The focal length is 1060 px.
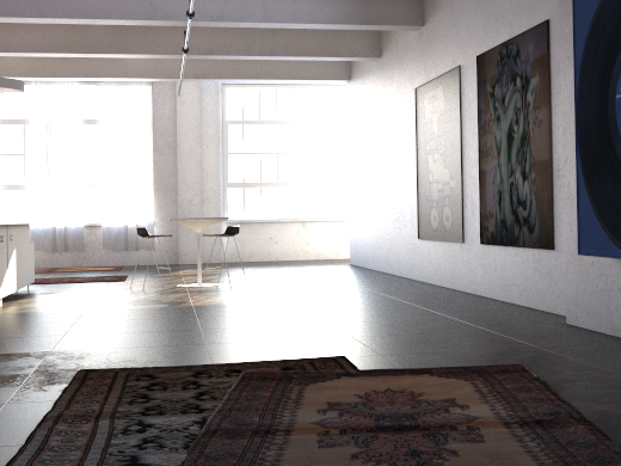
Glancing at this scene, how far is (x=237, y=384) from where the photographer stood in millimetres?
5868

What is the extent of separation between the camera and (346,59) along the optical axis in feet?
56.1

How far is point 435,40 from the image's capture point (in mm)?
13552

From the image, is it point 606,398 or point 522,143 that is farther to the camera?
point 522,143

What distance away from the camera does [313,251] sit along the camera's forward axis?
22699 mm

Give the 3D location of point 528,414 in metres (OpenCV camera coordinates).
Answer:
(0.98, 0.81, 4.71)

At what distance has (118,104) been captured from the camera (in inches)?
865

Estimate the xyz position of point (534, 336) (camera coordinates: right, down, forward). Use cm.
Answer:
(168, 78, 785)

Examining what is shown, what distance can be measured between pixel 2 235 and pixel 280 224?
35.7 ft

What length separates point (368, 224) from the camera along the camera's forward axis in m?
18.4

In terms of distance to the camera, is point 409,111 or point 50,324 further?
point 409,111

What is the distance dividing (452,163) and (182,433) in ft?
28.7

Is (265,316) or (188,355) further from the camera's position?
(265,316)

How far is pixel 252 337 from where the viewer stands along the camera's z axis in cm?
835

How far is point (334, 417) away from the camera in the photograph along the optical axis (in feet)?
15.7

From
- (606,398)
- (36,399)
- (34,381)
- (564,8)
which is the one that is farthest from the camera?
(564,8)

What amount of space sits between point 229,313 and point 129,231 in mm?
11696

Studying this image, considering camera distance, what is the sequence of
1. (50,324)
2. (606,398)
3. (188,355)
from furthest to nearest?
(50,324) → (188,355) → (606,398)

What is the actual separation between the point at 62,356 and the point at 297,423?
130 inches

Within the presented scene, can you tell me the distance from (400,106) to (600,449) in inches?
473

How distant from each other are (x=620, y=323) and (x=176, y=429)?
13.4 feet

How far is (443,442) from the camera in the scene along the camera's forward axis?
13.7 ft

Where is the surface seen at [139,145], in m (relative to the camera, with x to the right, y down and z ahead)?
(-3.48, -1.80, 22.01)
